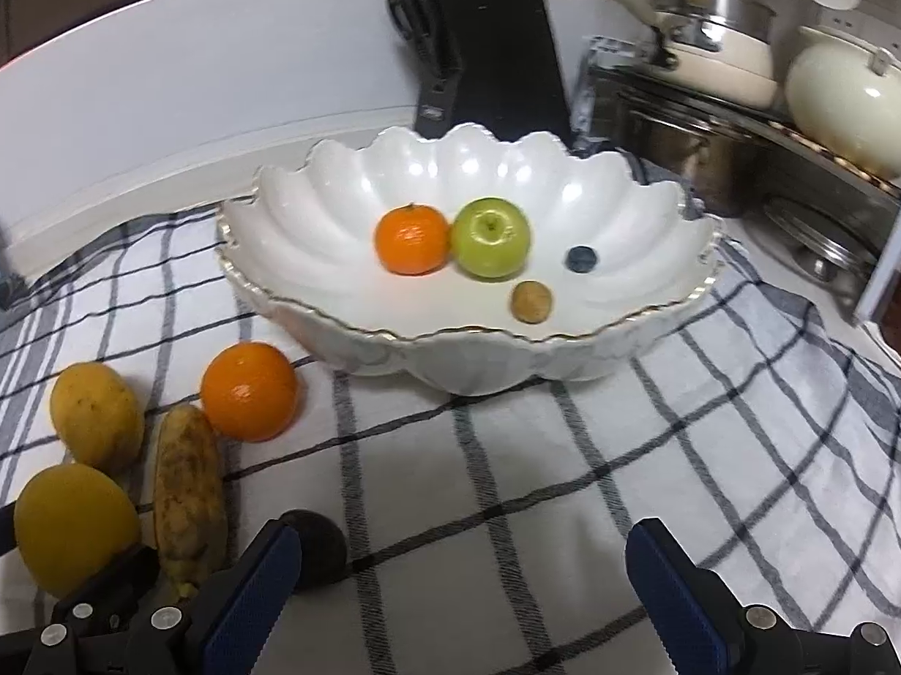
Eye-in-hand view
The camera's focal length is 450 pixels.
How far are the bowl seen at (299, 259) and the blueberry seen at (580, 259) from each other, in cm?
18.2 cm
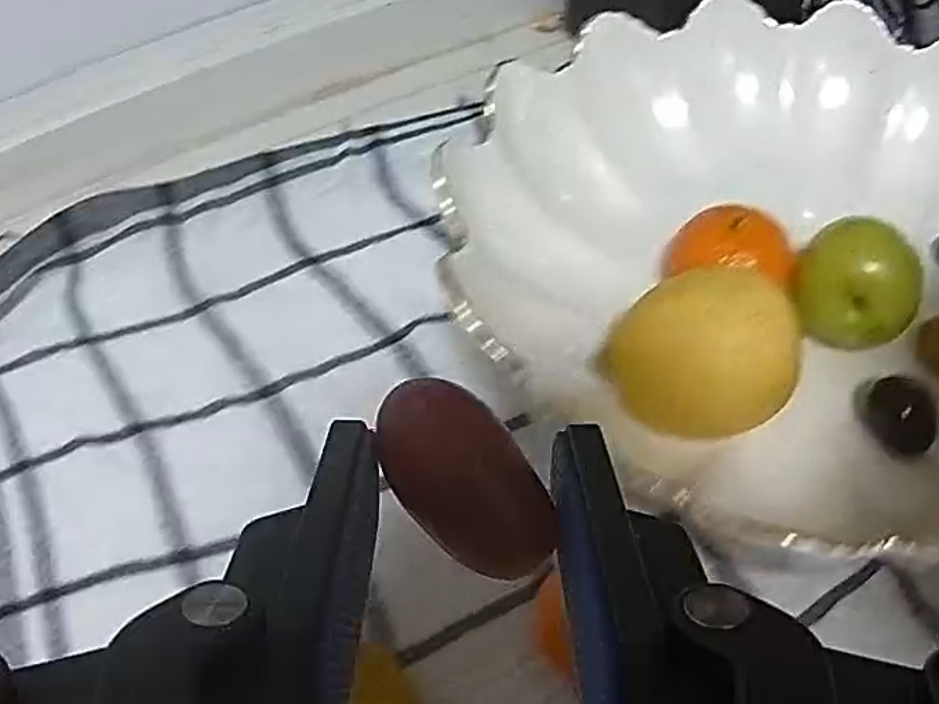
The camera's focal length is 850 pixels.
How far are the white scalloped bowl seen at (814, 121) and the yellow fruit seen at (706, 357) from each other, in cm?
18.1 cm
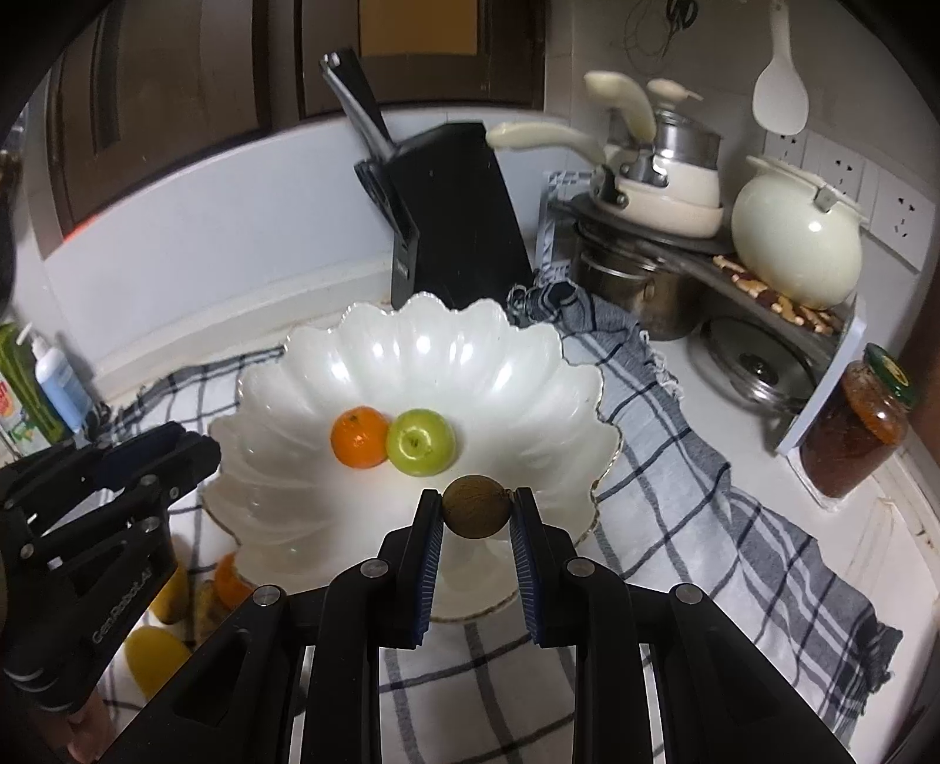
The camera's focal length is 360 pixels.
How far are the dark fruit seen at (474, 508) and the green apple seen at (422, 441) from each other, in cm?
12.7 cm
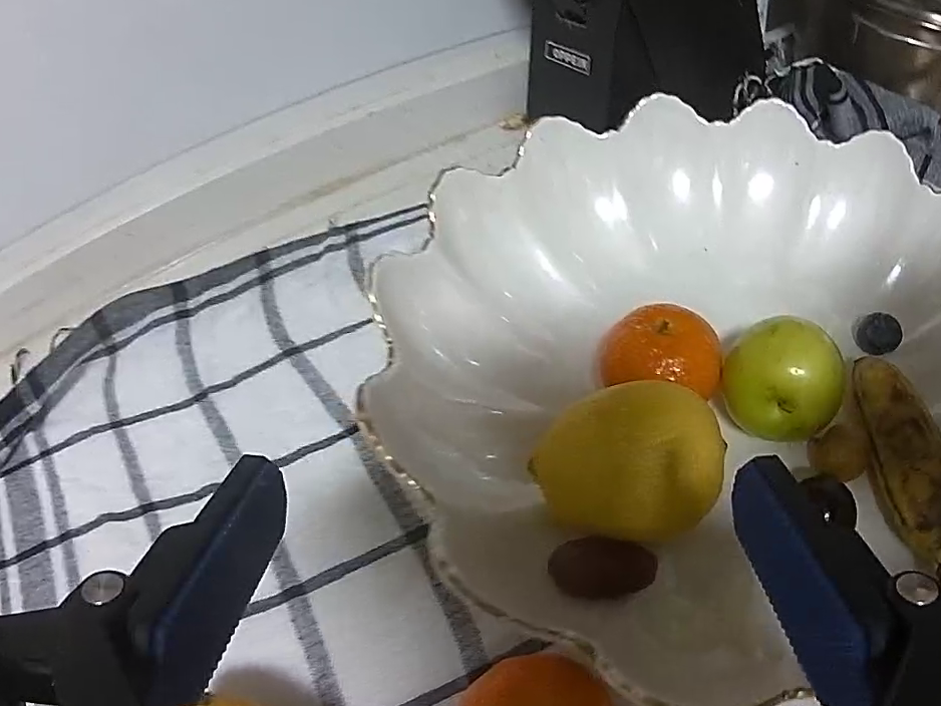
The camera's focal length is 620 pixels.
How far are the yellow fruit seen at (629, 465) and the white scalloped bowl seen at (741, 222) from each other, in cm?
17.4 cm
